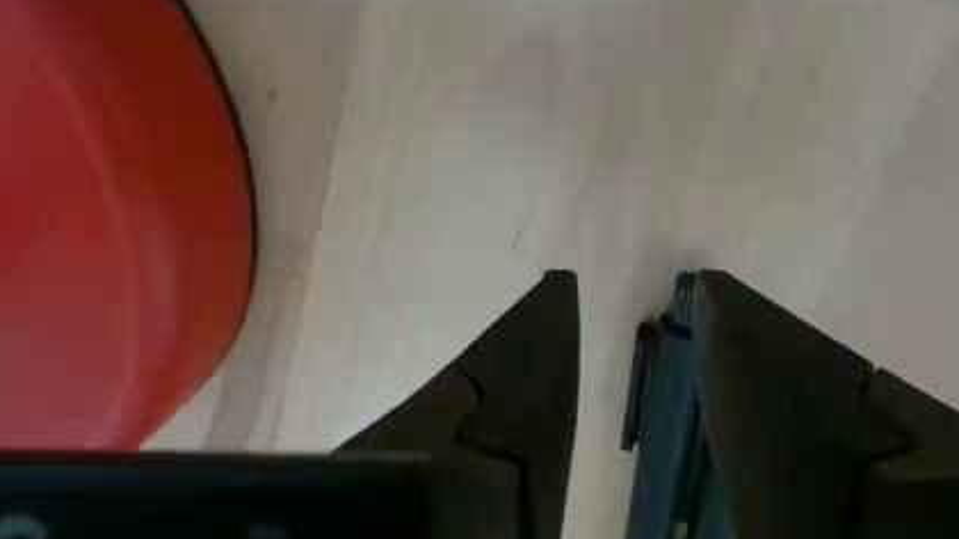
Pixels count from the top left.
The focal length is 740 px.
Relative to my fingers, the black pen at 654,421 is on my right.
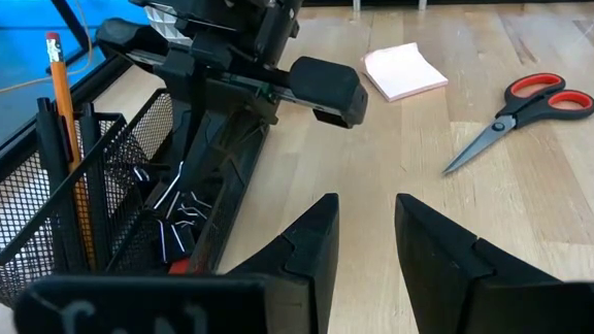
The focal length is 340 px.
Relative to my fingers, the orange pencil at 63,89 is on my left.
